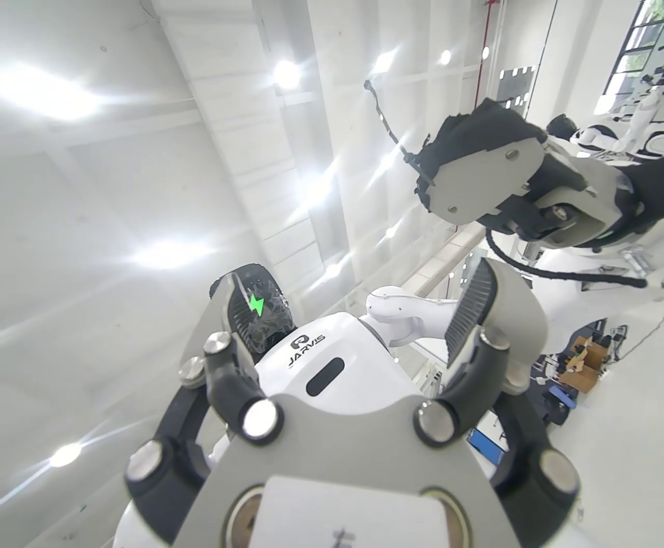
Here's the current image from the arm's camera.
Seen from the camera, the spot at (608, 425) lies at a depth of 245.7 centimeters.
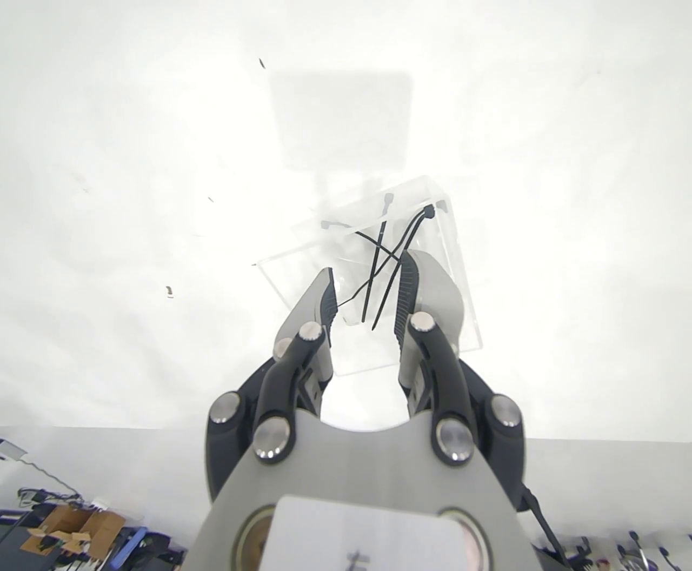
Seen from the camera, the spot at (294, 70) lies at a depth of 11.1 centimeters.
